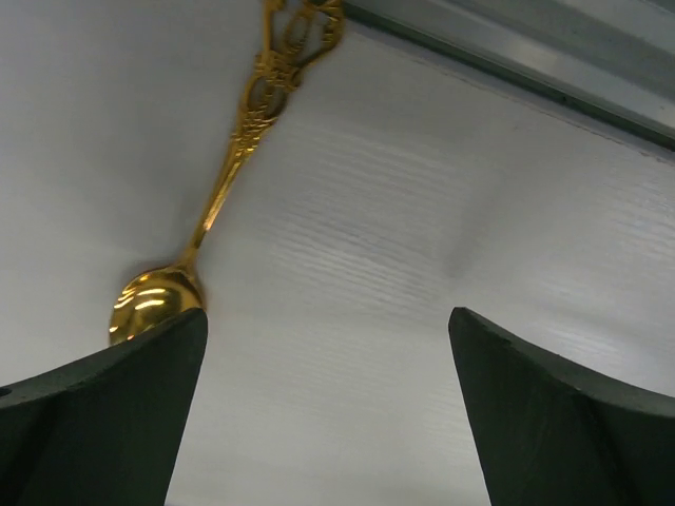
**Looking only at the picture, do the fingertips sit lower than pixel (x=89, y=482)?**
No.

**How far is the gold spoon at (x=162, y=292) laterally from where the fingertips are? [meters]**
Something like 0.062 m left.

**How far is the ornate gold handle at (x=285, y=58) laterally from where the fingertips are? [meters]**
Something like 0.010 m left.

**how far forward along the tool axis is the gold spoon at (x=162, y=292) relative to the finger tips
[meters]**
Roughly 0.009 m ahead of the tips.

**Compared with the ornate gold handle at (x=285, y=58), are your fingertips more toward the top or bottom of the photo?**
The fingertips are closer to the bottom edge than the ornate gold handle at (x=285, y=58).

